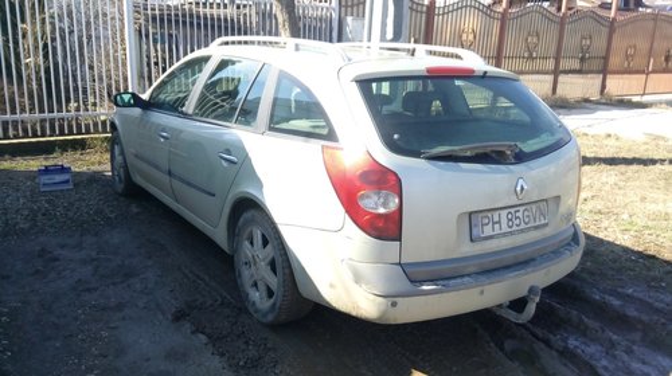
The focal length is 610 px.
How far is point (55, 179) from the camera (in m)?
6.141
